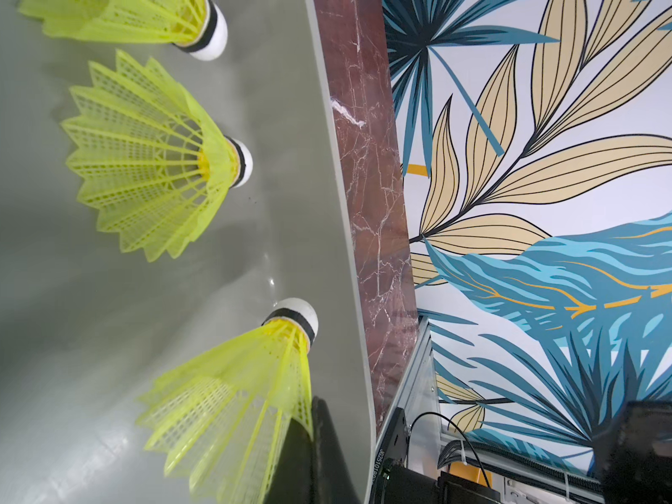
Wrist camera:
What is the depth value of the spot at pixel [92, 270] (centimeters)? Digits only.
10.6
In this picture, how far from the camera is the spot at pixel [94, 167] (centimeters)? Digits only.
10.6
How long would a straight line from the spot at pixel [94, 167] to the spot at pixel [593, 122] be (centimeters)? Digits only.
54.2
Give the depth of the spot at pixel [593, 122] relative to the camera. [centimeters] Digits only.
40.5
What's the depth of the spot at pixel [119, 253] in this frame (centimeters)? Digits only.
11.5
